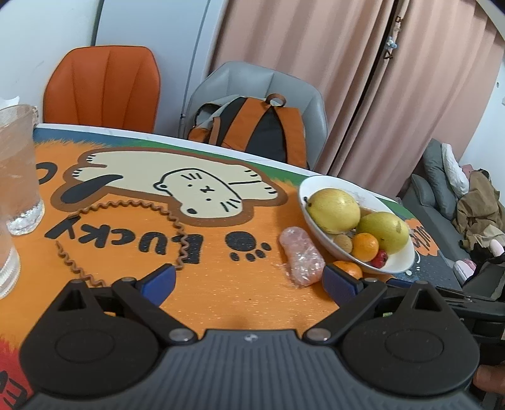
The physical width of the pink wrapped fruit seen at (301, 255) comes out to 3.6 centimeters.
Between the orange cat-print mat seen at (221, 293) and the pink wrapped fruit seen at (301, 255), the one more in the foreground is the orange cat-print mat.
Of the white plate seen at (401, 268) and the orange chair seen at (104, 85), the shallower in depth is the white plate.
